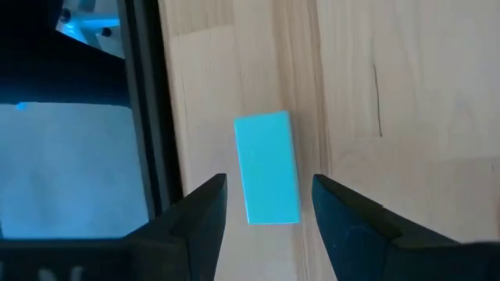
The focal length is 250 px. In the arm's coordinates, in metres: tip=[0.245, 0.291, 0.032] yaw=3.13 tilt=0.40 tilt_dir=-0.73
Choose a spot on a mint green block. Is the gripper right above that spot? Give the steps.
Mint green block: pixel (266, 179)
Where the gripper would land: (280, 175)
Gap right in the image ≈ -0.006 m
Gap up in the image ≈ -0.003 m
Image right, in the arm's axes = (cos(yaw), sin(yaw)) = (cos(3.13), sin(3.13)) = (-1.000, 0.012)
Image up, in the arm's axes = (-sin(yaw), cos(yaw)) = (-0.012, -1.000)
Move = gap right × image right + gap up × image up = -0.006 × (-1.000, 0.012) + (-0.003) × (-0.012, -1.000) = (0.006, 0.003) m
Goal = tip + move = (0.245, 0.291) + (0.006, 0.003) = (0.251, 0.294) m
Distance to move = √(0.006² + 0.003²) = 0.007 m
Lined up (within 0.02 m)? 0.007 < 0.02, so yes
